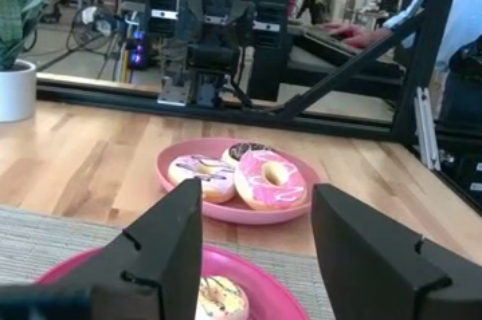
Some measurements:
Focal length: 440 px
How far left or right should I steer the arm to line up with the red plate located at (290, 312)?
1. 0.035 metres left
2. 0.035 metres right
2
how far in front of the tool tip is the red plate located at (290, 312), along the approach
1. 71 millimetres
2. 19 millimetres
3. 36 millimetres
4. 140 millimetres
4
